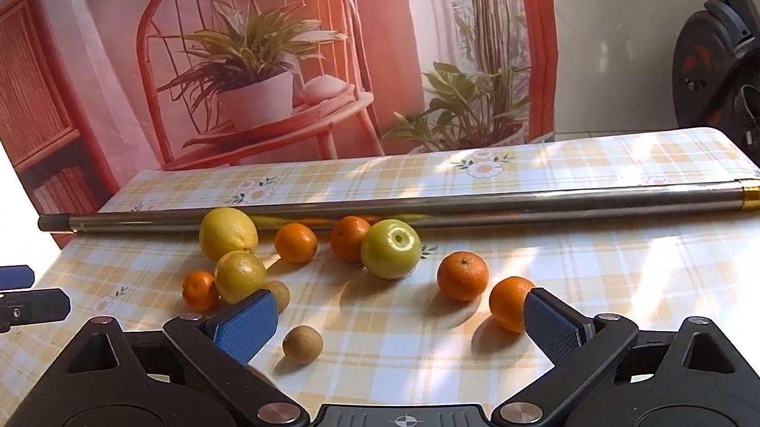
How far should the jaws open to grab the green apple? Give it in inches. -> 1.7
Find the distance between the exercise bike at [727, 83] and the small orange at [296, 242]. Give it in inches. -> 42.1
